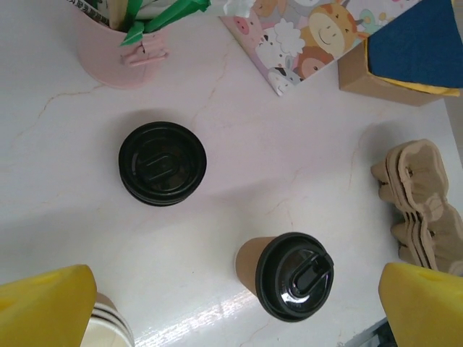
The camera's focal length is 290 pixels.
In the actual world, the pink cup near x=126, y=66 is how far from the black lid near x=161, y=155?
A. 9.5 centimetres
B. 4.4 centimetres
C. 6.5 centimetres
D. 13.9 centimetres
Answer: A
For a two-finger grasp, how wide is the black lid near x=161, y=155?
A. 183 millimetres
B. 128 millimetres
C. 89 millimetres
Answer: C
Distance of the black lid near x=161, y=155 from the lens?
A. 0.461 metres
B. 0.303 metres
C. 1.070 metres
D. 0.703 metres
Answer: B
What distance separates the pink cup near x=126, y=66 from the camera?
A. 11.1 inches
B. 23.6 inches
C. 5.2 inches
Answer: A
